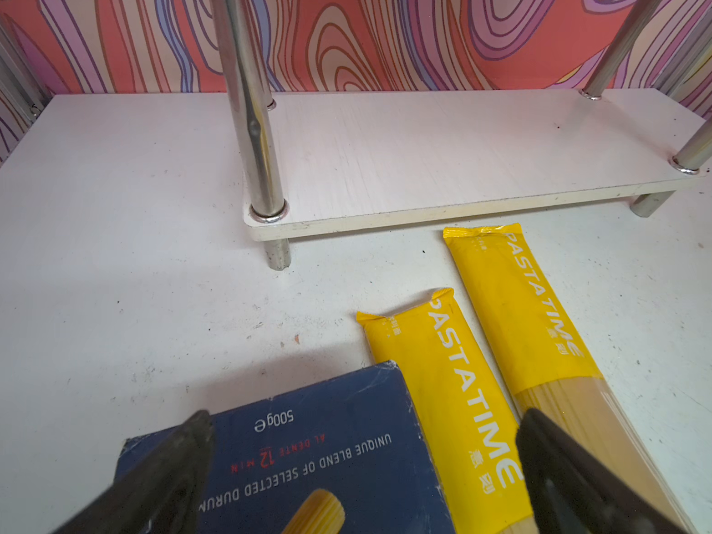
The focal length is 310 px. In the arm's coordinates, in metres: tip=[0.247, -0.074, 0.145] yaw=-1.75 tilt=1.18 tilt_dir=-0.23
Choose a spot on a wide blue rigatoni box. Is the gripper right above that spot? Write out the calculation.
Wide blue rigatoni box: pixel (323, 461)
Where the gripper would land: (347, 469)
Error right in the image: about -0.012 m
Error up in the image: about 0.003 m
Image right, in the arm's axes = (cos(yaw), sin(yaw)) = (cos(-1.75), sin(-1.75)) = (-0.178, -0.984)
Image up, in the arm's axes = (-sin(yaw), cos(yaw)) = (0.984, -0.178)
Move = error right * image right + error up * image up = -0.012 * (-0.178, -0.984) + 0.003 * (0.984, -0.178) = (0.005, 0.011) m
Goal = tip + move = (0.247, -0.074) + (0.005, 0.011) = (0.252, -0.063) m
Length of the move = sqrt(0.005^2 + 0.011^2) = 0.012 m
Lined up (within 0.02 m)? 0.012 < 0.02, so yes
